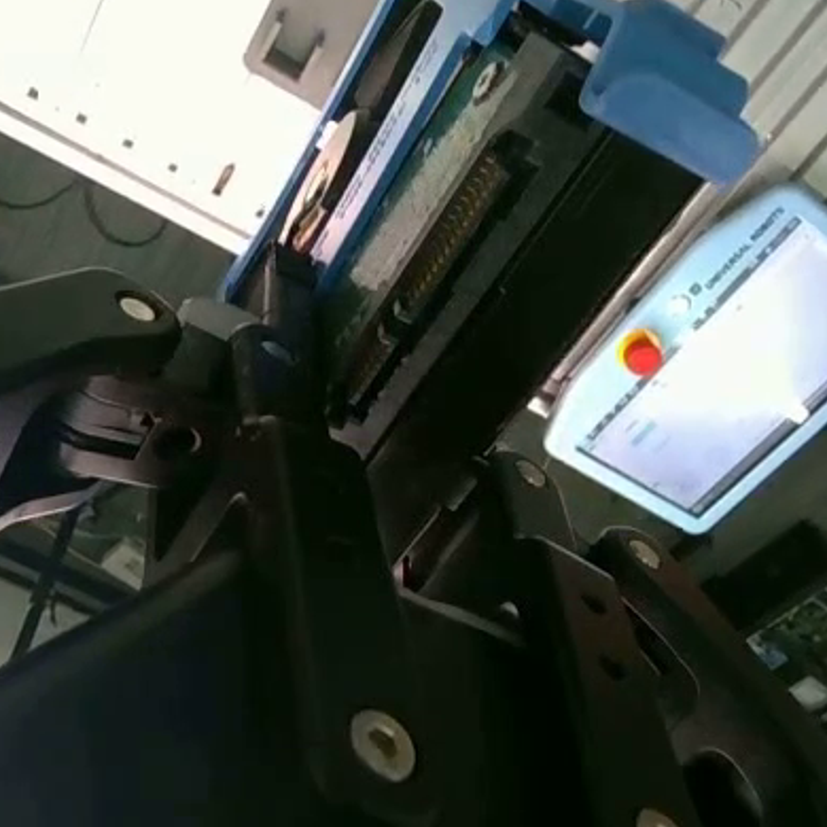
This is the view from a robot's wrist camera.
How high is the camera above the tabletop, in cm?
67.3 centimeters
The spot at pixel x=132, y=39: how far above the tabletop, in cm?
0.0 centimeters
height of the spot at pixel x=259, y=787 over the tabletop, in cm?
63.4 centimeters
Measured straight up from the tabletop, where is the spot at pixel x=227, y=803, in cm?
63.5 centimeters
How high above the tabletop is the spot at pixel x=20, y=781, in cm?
63.8 centimeters
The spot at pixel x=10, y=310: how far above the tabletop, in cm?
58.5 centimeters
